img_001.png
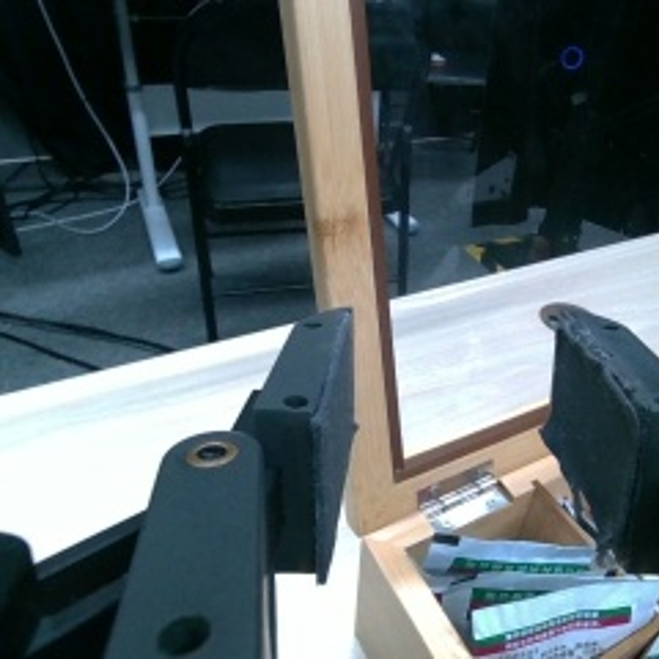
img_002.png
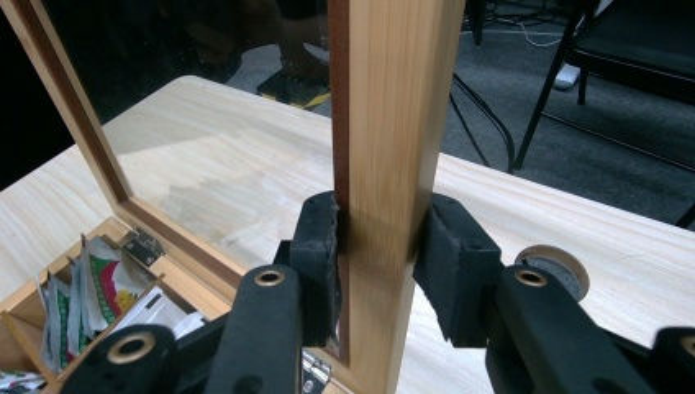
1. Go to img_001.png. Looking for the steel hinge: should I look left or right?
right
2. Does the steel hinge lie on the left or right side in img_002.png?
left
